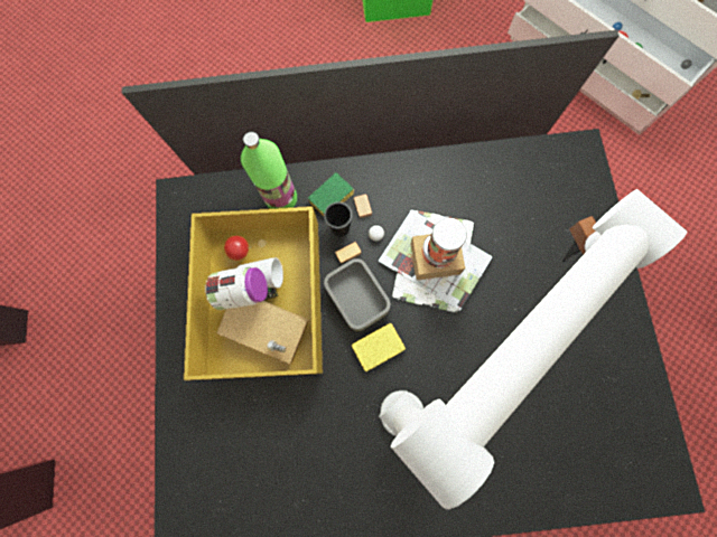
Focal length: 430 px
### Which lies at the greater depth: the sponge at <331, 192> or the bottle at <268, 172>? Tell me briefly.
The sponge, by depth.

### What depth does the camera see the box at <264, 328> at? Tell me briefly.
Looks like 1.053 metres.

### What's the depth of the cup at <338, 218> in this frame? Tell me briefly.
Close to 1.157 metres.

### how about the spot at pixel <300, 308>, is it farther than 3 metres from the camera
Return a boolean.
False

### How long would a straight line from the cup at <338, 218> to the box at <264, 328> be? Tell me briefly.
Around 0.350 metres.

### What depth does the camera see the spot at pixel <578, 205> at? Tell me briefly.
Roughly 1.164 metres.

